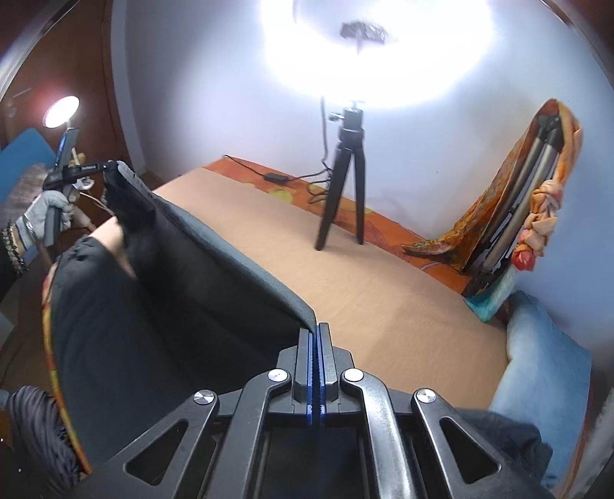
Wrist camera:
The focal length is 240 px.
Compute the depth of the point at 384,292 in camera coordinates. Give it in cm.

30.1 centimetres, roughly.

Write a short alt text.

A gripper's view of dark fabric being lifted over a tan surface, with a bright light on a tripod behind it.

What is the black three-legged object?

a small tripod

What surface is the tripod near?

a flat tan surface with an orange patterned edge

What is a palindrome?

A palindrome is a word or phrase that reads the same forwards and backwards, such as "level".

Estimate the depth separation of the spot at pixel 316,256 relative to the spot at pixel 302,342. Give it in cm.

23.7 centimetres.

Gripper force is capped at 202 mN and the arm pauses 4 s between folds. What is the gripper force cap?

202 mN

